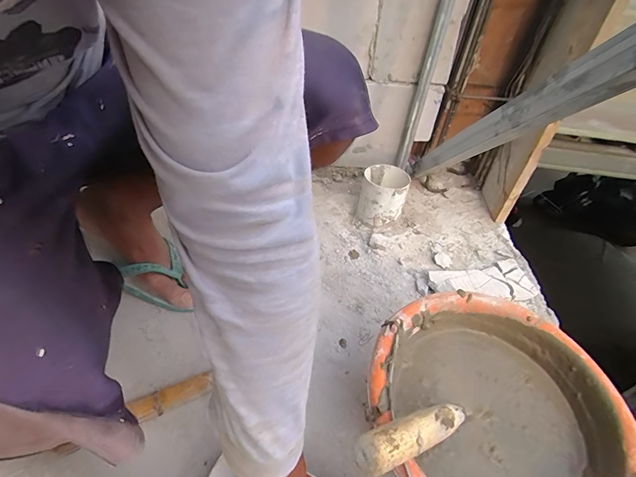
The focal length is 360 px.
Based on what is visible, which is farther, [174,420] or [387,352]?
[174,420]

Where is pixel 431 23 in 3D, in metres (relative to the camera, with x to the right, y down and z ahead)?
(0.195, -0.369, 0.631)

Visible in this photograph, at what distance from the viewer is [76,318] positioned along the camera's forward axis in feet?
0.728

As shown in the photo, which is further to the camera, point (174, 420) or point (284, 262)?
point (174, 420)

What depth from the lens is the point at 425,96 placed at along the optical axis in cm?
70.3

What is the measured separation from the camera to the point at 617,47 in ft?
0.910

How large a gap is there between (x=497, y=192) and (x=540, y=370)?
0.461 meters

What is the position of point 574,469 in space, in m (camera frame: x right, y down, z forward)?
(0.252, 0.227, 0.356)

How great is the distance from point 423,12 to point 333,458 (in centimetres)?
70.3

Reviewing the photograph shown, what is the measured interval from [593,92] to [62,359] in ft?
1.531

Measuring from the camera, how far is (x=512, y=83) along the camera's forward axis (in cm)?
71.2

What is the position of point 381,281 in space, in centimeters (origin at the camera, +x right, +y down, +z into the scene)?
(11.5, 7.9, 66.1)

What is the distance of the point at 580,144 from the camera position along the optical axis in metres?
0.939

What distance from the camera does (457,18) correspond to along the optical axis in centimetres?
62.7

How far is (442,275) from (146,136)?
58.4 centimetres

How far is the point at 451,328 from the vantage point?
45.4 cm

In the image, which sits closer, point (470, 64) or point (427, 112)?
point (470, 64)

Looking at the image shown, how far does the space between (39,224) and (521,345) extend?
19.62 inches

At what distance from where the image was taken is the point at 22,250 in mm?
221

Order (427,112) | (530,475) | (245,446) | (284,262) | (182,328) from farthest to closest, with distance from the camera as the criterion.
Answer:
(427,112) > (182,328) > (530,475) > (245,446) > (284,262)

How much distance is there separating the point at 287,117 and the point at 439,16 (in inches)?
22.42

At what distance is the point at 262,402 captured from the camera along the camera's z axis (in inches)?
10.42

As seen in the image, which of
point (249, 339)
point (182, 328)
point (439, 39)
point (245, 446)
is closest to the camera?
point (249, 339)
